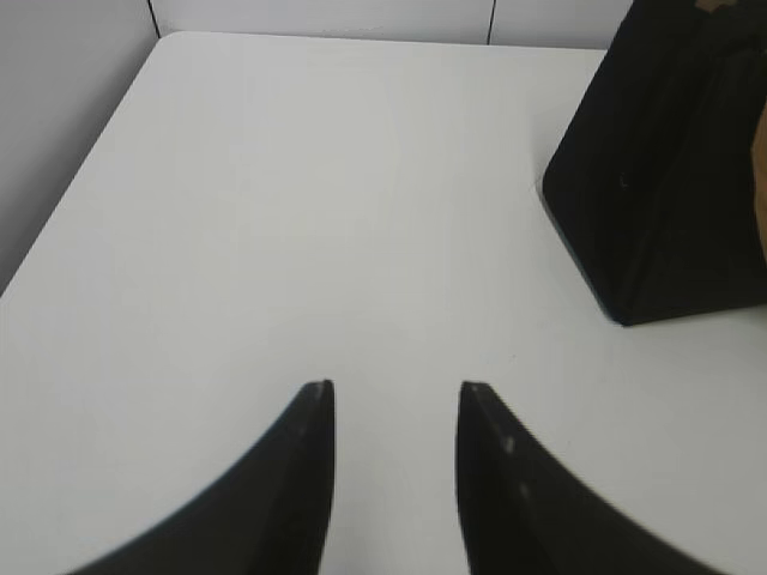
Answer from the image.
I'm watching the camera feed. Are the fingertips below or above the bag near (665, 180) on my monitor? The fingertips appear below the bag near (665, 180) in the image.
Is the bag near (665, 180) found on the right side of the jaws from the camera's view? Yes
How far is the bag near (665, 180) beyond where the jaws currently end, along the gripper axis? Still 24.8 cm.
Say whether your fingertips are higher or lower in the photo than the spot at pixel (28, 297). The fingertips are lower in the photo.
